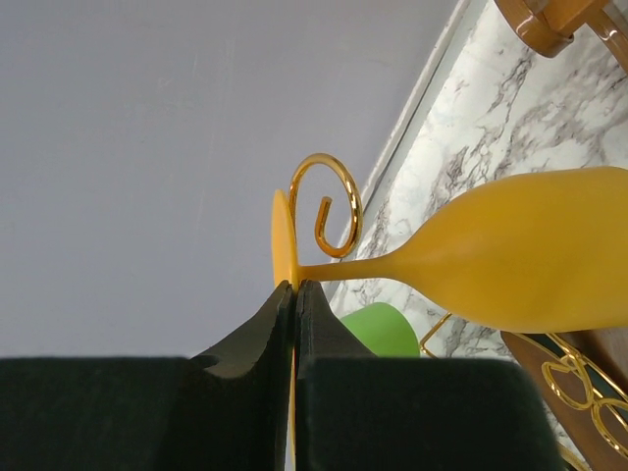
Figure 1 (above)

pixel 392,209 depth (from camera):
528 mm
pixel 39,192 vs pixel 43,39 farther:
pixel 39,192
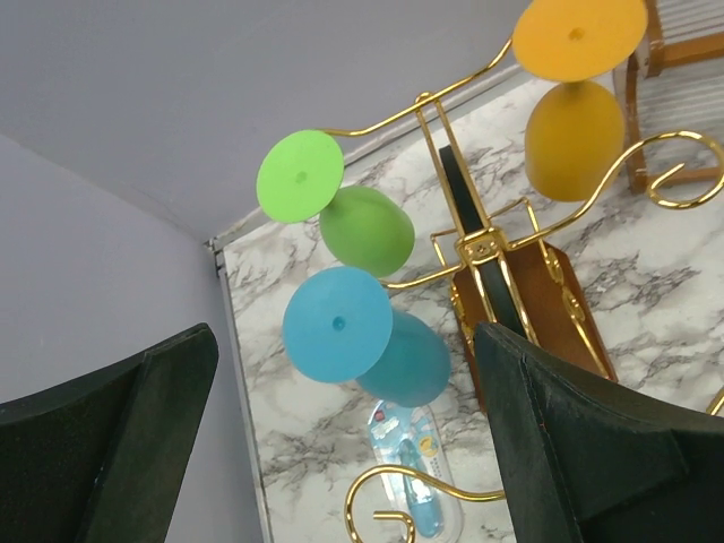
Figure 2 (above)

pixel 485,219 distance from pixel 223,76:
421 mm
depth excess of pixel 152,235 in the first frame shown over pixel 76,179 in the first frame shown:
89 mm
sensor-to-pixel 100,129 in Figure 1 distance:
355 mm
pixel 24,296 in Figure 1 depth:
436 mm
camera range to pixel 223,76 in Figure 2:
523 mm
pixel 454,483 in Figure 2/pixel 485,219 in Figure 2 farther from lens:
pixel 454,483 in Figure 2
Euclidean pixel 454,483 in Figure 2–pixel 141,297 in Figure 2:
445 mm
